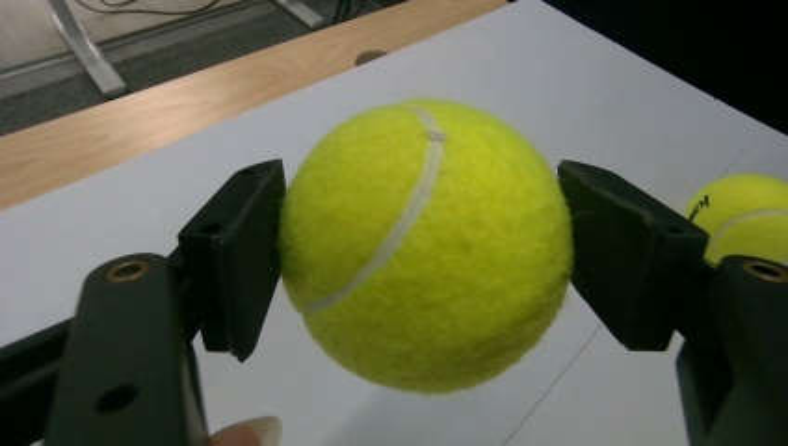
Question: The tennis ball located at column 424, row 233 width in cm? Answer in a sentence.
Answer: In reality, the tennis ball located at column 424, row 233 is 5.6 centimetres wide.

